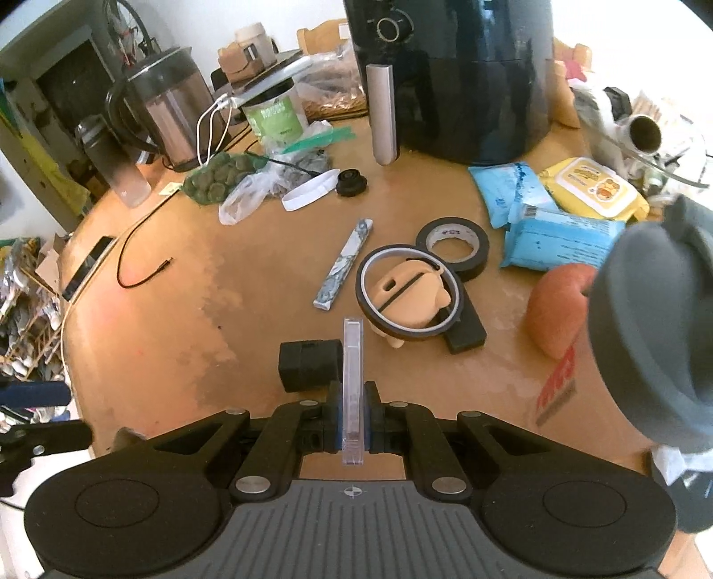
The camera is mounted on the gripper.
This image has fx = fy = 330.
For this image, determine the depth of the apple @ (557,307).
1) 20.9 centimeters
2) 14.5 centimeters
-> 1)
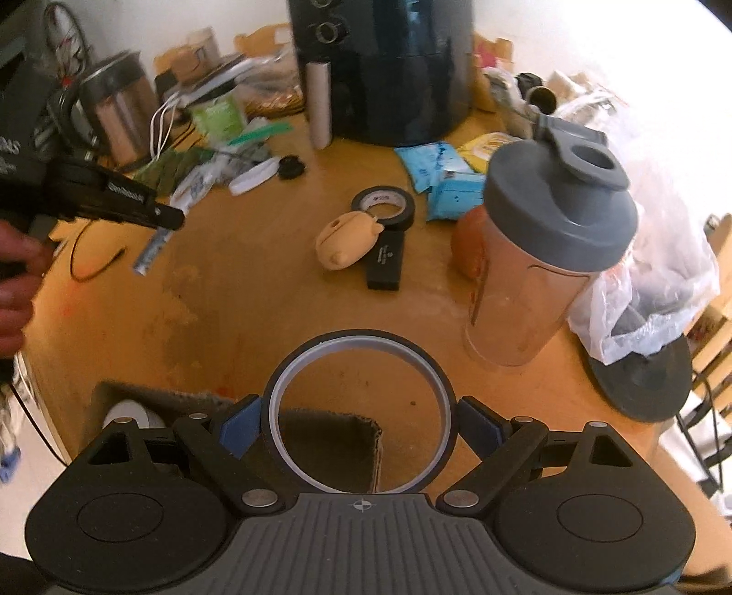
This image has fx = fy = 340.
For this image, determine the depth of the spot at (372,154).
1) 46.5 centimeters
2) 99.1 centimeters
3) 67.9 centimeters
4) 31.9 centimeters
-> 1)
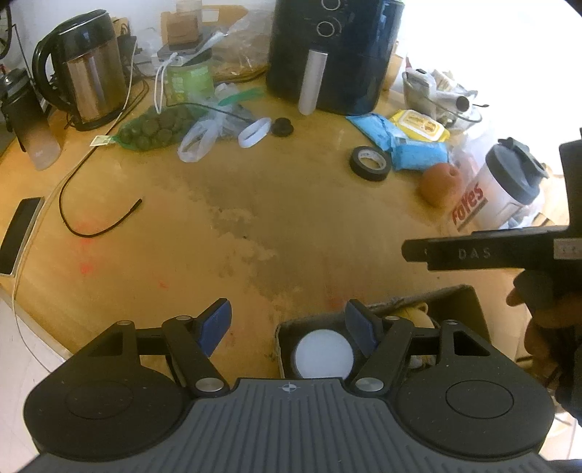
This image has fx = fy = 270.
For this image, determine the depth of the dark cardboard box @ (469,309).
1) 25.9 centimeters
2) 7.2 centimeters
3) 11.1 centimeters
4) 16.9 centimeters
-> 1)
